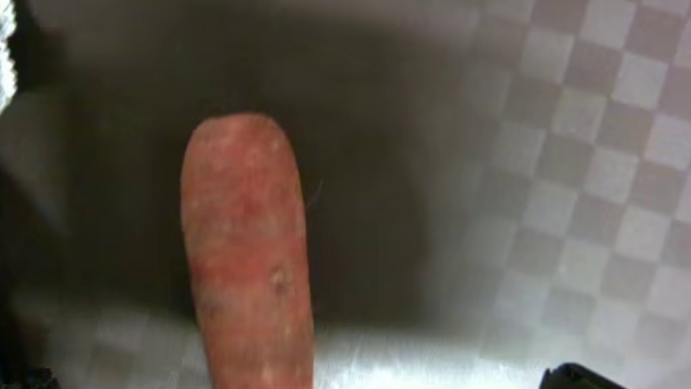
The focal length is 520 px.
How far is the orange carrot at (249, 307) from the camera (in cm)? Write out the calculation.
Physical size: about 2.6 cm
Edge pixels: (198, 312), (309, 303)
Size in pixels = sqrt((309 - 198)^2 + (312 - 303)^2) = 111 px
Depth = focal length * physical size / size in pixels = 520 * 2.6 / 111 = 12.2 cm
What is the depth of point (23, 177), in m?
0.14
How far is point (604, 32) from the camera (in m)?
0.13
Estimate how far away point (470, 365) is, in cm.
13.9
